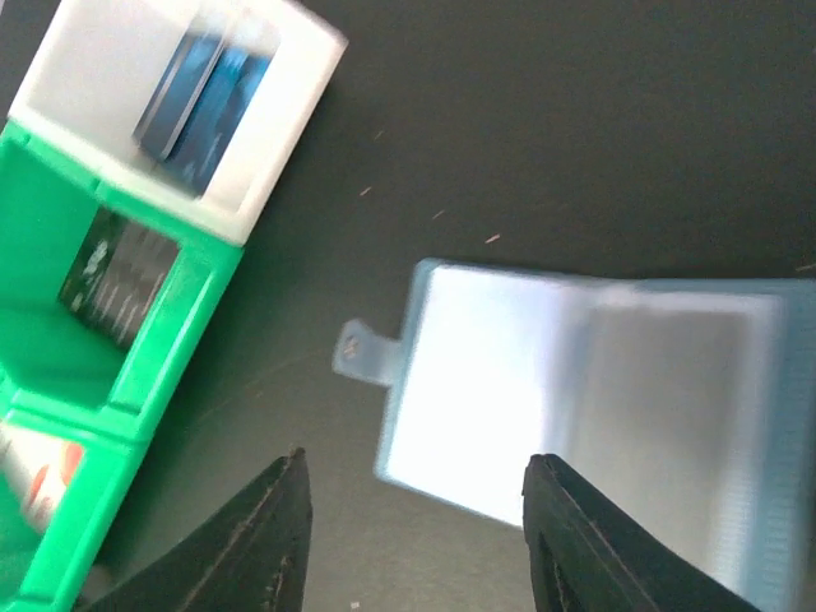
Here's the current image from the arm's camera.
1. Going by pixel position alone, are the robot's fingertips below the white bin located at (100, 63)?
Yes
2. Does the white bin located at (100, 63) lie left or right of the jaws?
Left
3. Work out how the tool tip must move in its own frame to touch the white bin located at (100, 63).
21.1 cm left, 7.5 cm up, 29.4 cm forward
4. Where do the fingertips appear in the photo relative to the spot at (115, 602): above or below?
Above
